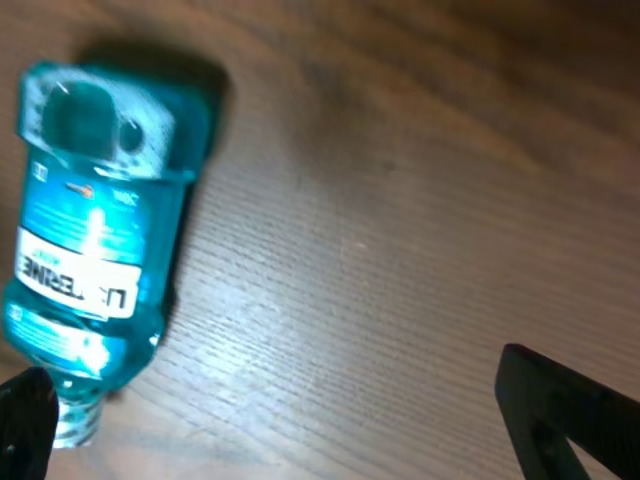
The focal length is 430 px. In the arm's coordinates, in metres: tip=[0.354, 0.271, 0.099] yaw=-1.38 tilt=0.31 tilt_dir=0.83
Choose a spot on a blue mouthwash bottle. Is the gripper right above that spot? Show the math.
Blue mouthwash bottle: pixel (115, 126)
Going straight down, the gripper lands at: (309, 273)
Gap right in the picture ≈ -0.070 m
Gap up in the picture ≈ 0.063 m
Picture right, in the arm's axes = (cos(yaw), sin(yaw)) = (cos(-1.38), sin(-1.38)) = (0.190, -0.982)
Picture up, in the arm's axes = (-sin(yaw), cos(yaw)) = (0.982, 0.190)
Move = gap right × picture right + gap up × picture up = -0.070 × (0.190, -0.982) + 0.063 × (0.982, 0.190) = (0.049, 0.081) m
Goal = tip + move = (0.354, 0.271) + (0.049, 0.081) = (0.403, 0.352) m
Length of the move = √(0.049² + 0.081²) = 0.095 m
Lined up (within 0.02 m)? 0.095 ≥ 0.02, so no
